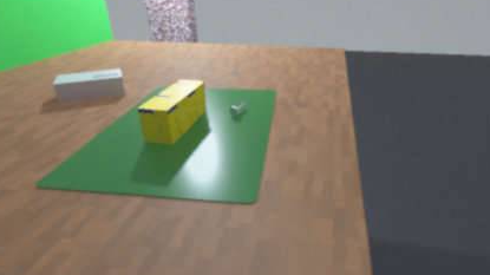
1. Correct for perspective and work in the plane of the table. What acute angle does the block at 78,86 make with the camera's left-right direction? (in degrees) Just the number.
22
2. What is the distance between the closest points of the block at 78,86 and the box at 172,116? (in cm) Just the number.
18.6
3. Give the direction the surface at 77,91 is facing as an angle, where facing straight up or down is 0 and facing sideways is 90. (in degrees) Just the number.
90
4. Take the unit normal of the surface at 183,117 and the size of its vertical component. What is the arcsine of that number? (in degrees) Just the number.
0
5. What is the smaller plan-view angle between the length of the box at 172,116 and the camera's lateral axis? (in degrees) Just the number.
75
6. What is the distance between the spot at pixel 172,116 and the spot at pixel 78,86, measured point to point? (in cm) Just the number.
33.5
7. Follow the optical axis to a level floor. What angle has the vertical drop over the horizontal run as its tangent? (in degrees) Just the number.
27
